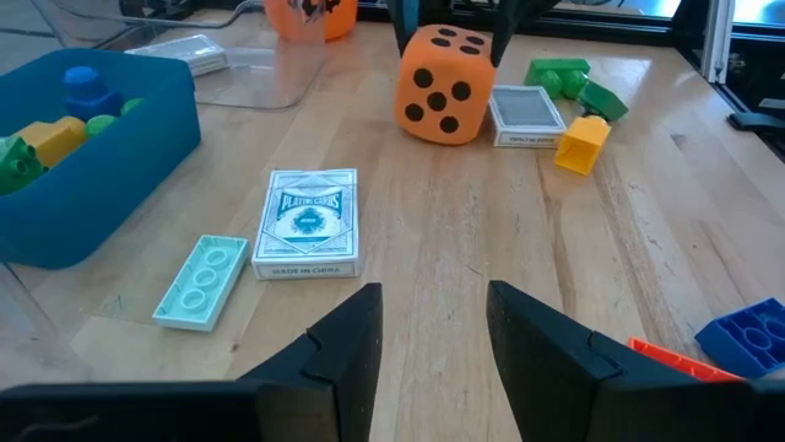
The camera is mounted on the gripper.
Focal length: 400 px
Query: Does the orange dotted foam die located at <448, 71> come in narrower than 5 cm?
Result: no
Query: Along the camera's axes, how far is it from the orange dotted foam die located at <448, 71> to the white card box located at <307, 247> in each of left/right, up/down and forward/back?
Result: left 9.8 cm, down 13.8 cm, back 6.9 cm
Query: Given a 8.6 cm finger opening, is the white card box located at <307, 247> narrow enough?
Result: yes
